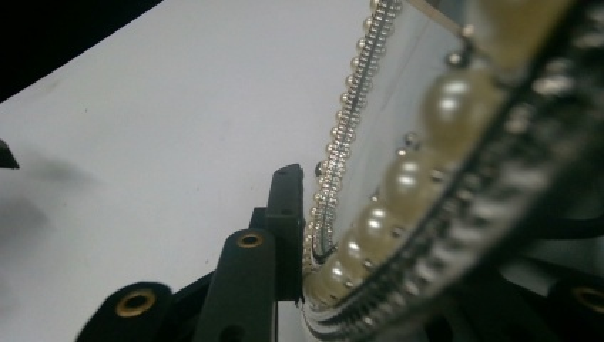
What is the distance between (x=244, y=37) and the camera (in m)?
0.32

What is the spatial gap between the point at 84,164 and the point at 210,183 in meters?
0.12

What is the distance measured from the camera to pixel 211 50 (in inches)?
12.40

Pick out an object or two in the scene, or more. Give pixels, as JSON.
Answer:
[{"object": "mirror", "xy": [426, 164]}]

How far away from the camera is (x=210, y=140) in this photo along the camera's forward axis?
21.8cm

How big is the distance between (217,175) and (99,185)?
0.09m

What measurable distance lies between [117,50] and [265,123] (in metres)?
0.28

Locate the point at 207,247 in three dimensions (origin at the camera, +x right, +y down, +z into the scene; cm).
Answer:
(-4.8, 3.9, 15.9)

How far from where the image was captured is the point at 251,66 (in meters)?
0.27

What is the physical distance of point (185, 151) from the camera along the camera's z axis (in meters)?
0.21

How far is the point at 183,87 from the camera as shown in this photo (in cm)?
27.7

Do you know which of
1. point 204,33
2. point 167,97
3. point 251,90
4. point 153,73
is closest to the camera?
point 251,90

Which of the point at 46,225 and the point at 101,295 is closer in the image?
the point at 101,295

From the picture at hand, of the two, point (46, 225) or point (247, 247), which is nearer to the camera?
point (247, 247)

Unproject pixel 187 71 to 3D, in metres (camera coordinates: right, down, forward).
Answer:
(-0.109, -0.095, 0.296)

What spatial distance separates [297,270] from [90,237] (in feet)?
0.54

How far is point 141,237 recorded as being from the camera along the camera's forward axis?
6.86 inches

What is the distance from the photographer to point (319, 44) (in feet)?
0.88
